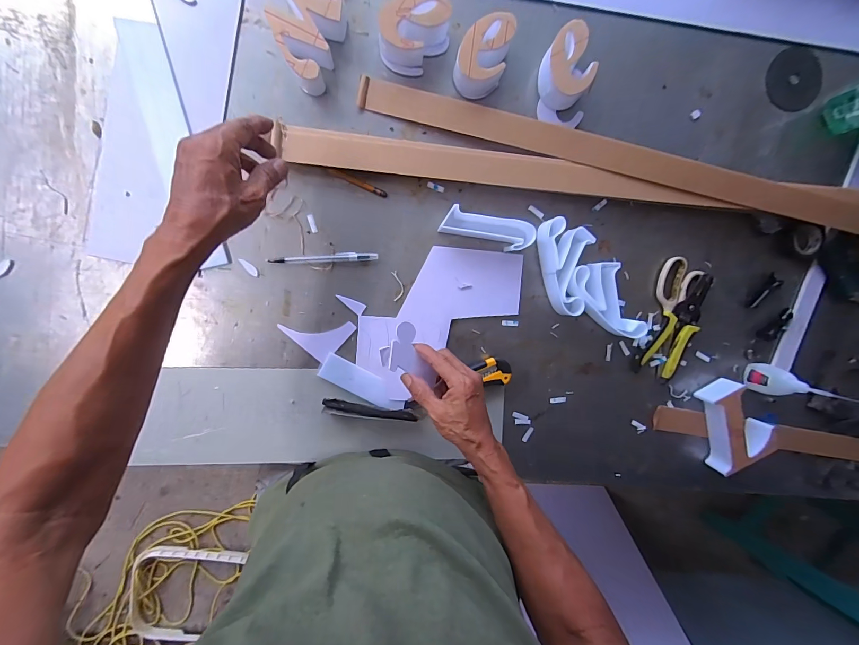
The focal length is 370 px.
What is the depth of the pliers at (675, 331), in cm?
56.6
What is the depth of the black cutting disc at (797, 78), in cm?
55.3
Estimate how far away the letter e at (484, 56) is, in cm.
48.9
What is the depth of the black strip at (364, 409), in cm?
53.2
